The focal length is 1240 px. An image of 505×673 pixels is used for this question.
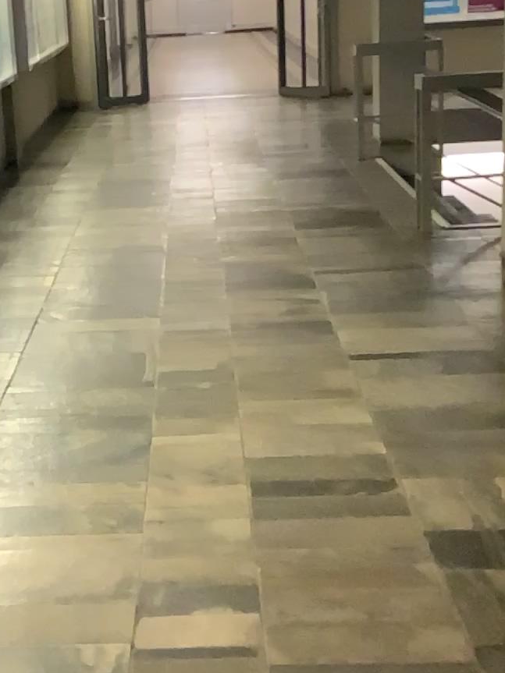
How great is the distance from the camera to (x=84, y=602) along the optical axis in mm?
3083

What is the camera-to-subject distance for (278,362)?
15.9ft

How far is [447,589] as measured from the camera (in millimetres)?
3109

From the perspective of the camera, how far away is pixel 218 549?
11.0 ft

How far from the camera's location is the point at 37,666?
2802 millimetres

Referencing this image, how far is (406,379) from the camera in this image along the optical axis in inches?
183
